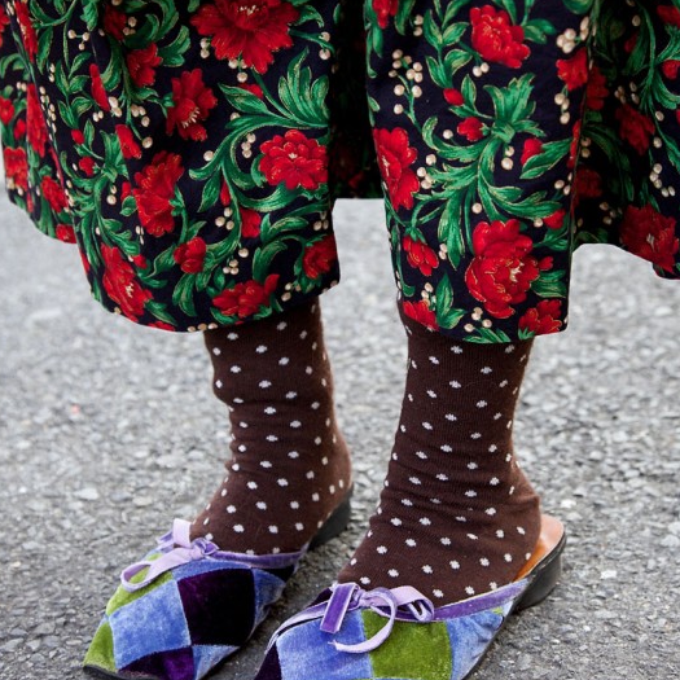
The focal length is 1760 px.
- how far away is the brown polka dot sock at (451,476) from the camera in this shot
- about 1076 mm
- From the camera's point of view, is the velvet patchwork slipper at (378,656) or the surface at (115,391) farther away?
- the surface at (115,391)
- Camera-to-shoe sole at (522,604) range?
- about 1137 mm
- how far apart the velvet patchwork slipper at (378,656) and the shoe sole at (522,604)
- about 132 mm
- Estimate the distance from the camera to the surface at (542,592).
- about 1147 mm
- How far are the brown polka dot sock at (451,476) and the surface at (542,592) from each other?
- about 124 mm
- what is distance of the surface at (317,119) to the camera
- about 1015 mm
